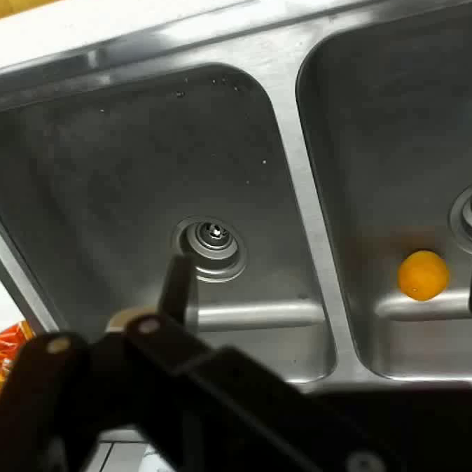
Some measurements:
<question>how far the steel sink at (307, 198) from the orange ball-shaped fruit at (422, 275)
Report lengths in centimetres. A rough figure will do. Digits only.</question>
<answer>21</answer>
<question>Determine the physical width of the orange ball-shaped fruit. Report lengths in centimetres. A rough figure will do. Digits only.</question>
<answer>6</answer>
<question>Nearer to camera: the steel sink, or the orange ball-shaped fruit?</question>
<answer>steel sink</answer>
